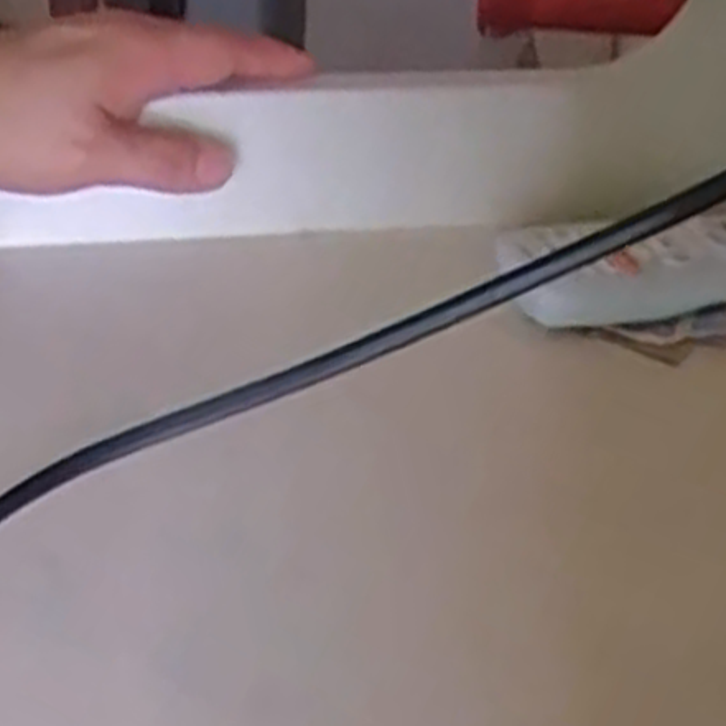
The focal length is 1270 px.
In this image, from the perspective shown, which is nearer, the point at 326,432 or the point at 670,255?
the point at 326,432

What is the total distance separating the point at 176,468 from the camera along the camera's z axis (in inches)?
15.07

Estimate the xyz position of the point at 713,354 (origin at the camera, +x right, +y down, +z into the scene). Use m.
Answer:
(0.128, -0.003, 0.460)

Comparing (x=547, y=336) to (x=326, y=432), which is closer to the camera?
(x=326, y=432)

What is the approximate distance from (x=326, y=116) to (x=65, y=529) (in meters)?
0.21

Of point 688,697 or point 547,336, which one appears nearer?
point 688,697

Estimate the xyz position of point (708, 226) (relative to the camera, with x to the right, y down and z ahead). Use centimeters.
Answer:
(13.3, -5.3, 48.7)

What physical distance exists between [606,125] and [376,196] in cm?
9.6

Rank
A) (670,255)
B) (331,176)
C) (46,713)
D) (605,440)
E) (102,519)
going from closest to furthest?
(46,713)
(102,519)
(605,440)
(670,255)
(331,176)

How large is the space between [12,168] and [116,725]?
0.770 feet

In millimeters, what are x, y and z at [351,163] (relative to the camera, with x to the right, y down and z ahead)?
(-5, -80, 509)

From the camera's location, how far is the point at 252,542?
0.36 m

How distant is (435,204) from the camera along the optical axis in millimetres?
514

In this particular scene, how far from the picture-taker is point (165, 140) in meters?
0.48

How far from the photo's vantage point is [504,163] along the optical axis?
499 millimetres

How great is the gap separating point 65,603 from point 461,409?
14.4 cm

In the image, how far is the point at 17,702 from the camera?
320 mm

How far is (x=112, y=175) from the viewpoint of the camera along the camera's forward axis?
1.545 ft

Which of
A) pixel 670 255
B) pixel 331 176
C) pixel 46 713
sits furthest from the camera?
pixel 331 176

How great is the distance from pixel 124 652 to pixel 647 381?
0.21m

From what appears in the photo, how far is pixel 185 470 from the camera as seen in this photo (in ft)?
1.26

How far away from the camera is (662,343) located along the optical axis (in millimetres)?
461

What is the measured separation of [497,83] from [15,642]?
0.28 metres
